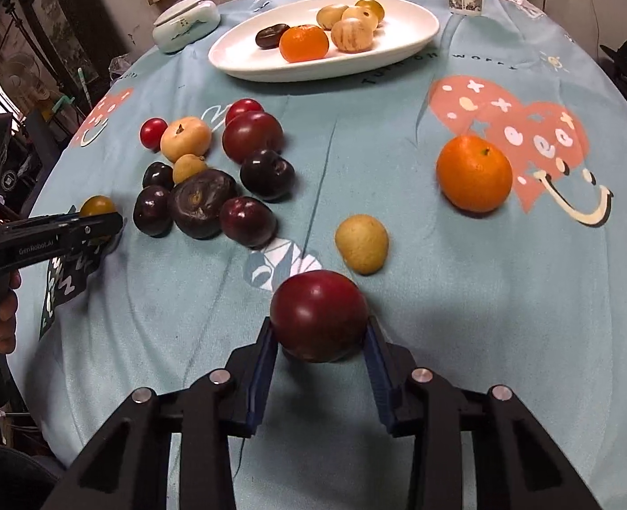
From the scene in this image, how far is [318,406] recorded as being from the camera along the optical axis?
0.12m

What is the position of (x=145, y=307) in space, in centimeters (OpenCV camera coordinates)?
(-11.1, 3.4, 15.3)

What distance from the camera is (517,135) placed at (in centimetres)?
14.6

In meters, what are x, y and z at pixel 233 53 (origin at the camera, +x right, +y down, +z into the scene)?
(-0.097, -0.239, 0.251)

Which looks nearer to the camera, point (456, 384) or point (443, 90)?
point (456, 384)

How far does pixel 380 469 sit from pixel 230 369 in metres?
0.09

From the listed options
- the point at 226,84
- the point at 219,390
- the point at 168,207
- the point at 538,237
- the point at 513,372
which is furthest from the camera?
the point at 226,84

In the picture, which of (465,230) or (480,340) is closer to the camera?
(480,340)

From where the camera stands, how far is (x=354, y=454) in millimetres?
102

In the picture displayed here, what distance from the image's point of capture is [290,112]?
0.20m

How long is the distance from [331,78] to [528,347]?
0.804 ft

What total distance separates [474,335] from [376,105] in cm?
16.9

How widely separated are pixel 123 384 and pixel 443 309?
0.20 m

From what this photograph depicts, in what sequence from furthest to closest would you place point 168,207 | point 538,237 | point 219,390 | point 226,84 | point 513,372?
point 226,84 → point 168,207 → point 538,237 → point 513,372 → point 219,390

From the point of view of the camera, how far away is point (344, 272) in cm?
14.0

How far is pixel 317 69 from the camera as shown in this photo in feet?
0.57

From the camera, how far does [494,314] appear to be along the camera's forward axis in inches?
4.45

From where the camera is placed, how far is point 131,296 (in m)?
0.16

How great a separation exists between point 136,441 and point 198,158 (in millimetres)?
180

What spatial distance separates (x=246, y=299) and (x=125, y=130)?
298mm

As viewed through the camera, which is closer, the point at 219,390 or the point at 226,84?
the point at 219,390

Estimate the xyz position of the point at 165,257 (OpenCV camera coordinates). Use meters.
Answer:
(-0.100, 0.002, 0.166)

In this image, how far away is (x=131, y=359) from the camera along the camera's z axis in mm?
140
